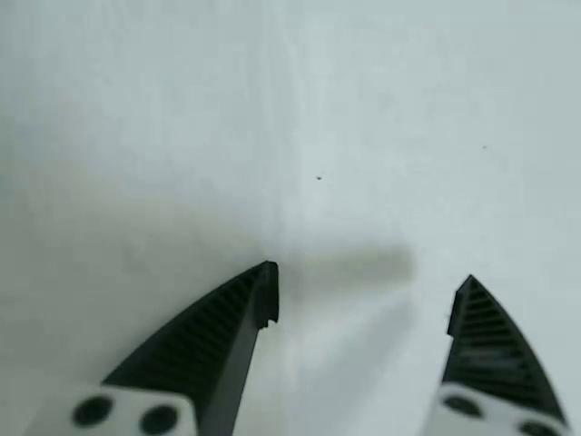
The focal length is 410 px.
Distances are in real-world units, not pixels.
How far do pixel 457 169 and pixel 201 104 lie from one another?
0.278ft

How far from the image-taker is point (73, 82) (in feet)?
0.362

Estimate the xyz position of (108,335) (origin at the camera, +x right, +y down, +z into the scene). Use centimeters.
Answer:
(-5.5, 3.4, 11.8)

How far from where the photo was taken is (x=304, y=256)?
12.8 centimetres

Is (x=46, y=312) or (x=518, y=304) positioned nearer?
(x=46, y=312)

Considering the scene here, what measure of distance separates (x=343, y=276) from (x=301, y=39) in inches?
2.90

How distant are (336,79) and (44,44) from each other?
0.264ft

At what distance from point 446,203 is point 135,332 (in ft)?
0.346

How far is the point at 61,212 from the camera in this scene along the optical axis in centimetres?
11.3

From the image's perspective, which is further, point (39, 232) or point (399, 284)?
point (399, 284)

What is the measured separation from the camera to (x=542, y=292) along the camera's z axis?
148 millimetres

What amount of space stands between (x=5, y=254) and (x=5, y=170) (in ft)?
0.074

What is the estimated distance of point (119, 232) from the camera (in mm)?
116

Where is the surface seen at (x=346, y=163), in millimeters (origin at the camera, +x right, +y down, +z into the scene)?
(14, -17, 128)

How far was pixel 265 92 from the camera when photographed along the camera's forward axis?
0.121m

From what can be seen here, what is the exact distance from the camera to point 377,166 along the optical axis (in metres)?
0.131

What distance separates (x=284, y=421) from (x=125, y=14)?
0.129m

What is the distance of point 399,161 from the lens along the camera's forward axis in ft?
0.433

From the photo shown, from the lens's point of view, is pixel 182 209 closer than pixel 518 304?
Yes

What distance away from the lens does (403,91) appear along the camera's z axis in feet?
0.427

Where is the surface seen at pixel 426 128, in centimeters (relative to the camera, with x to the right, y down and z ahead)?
(4.1, -2.9, 13.3)
